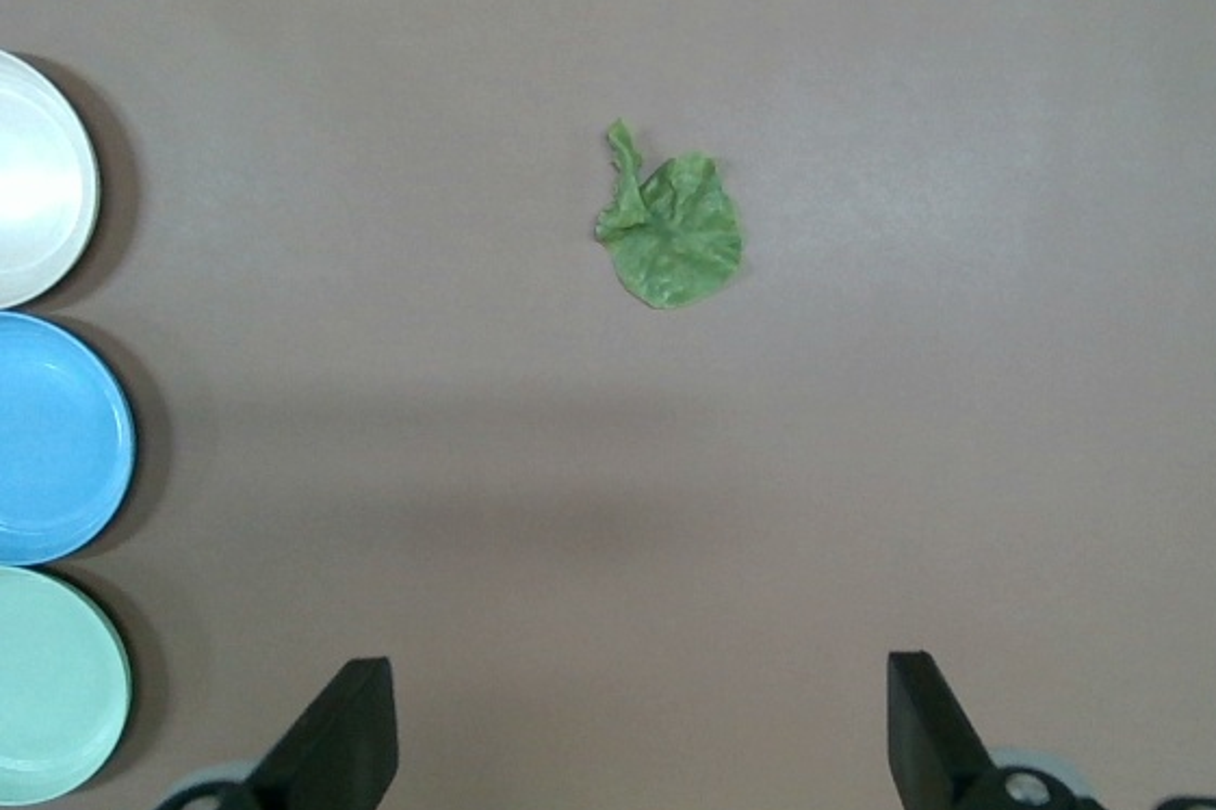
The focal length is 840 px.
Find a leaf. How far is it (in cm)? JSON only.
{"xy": [666, 228], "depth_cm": 62.8}
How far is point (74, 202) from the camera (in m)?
0.625
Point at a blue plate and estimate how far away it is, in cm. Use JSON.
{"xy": [66, 412], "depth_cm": 65.0}
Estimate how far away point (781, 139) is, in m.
0.622
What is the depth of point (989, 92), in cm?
61.3
